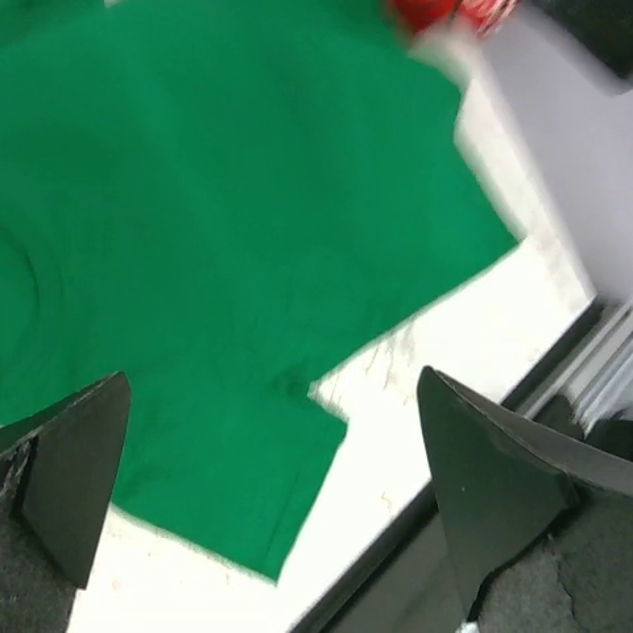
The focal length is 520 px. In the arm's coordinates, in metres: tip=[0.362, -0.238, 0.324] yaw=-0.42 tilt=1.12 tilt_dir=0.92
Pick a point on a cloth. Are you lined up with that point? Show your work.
Cloth: at (199, 197)
Where the gripper would land if lowered straight down: (114, 404)
Error right in the image ≈ 0.063 m
Error up in the image ≈ 0.185 m
Image right, in the arm's axes = (cos(yaw), sin(yaw)) = (cos(-0.42), sin(-0.42)) = (0.913, -0.408)
Image up, in the arm's axes = (-sin(yaw), cos(yaw)) = (0.408, 0.913)
Move = error right × image right + error up × image up = 0.063 × (0.913, -0.408) + 0.185 × (0.408, 0.913) = (0.133, 0.143) m
New position = tip + move = (0.362, -0.238) + (0.133, 0.143) = (0.495, -0.095) m
Distance to move = √(0.133² + 0.143²) = 0.195 m
Lined up (within 0.02 m)? 0.195 ≥ 0.02, so no
